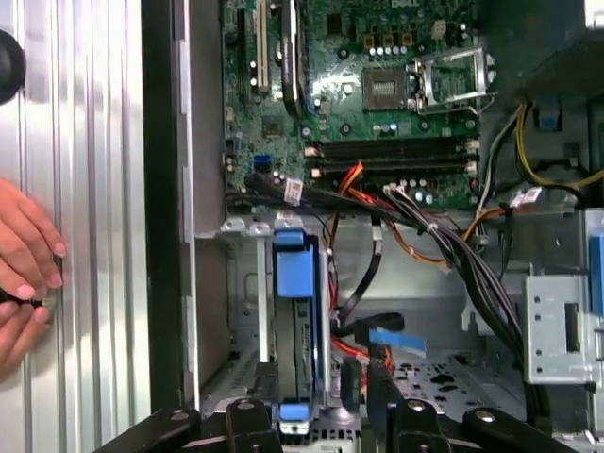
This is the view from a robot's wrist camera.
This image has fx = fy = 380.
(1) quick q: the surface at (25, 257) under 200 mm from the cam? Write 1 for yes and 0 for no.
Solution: 0
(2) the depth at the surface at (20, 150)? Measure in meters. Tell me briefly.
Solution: The surface at (20, 150) is at a depth of 0.409 m.
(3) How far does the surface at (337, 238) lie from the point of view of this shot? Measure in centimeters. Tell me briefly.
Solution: The estimated depth of the surface at (337, 238) from the camera is 37.9 cm.
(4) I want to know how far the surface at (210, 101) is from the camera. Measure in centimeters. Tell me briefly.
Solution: Looking through the camera, the surface at (210, 101) is about 33.4 cm away.
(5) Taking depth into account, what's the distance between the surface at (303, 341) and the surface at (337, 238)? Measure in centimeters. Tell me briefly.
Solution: The surface at (303, 341) and the surface at (337, 238) are 16.4 cm apart.
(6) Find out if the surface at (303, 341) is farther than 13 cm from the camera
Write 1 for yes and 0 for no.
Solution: 1
